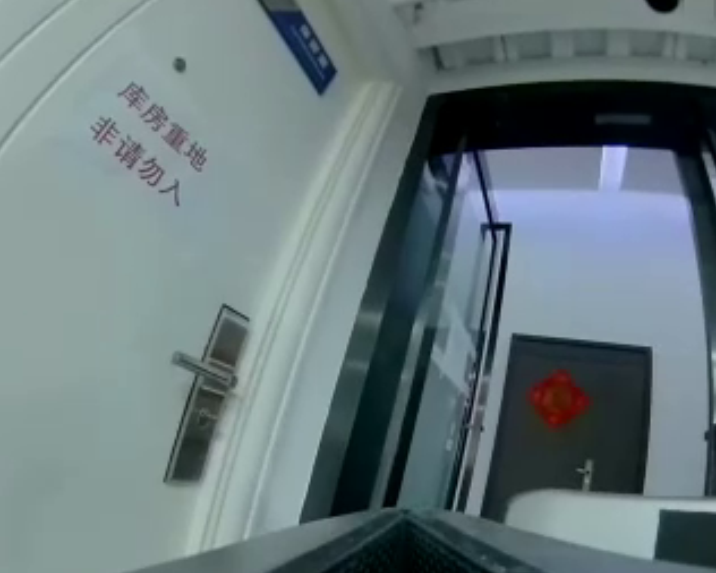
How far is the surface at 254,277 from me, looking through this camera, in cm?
66.6

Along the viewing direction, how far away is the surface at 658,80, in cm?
95.1

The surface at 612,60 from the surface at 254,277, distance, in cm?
159.5

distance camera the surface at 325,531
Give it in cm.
8.2

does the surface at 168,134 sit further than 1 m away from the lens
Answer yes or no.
No.

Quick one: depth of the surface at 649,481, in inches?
78.4

